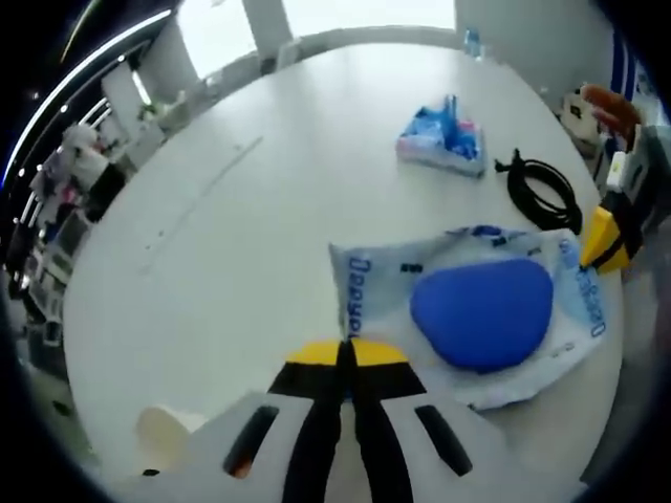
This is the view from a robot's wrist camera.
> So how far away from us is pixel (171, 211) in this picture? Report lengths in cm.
The depth of pixel (171, 211) is 27.4 centimeters.
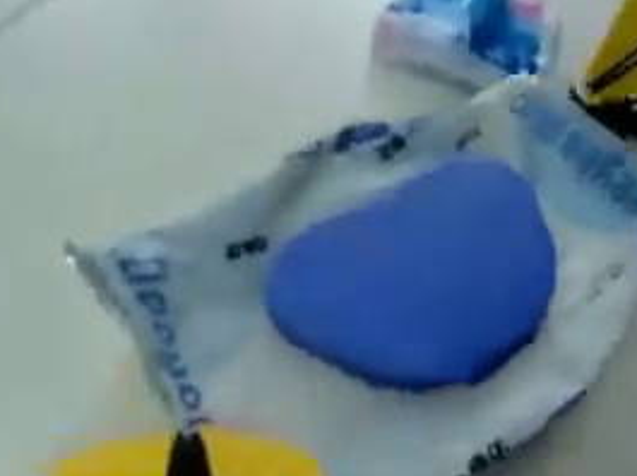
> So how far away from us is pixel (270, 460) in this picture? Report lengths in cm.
The depth of pixel (270, 460) is 9.0 centimeters.
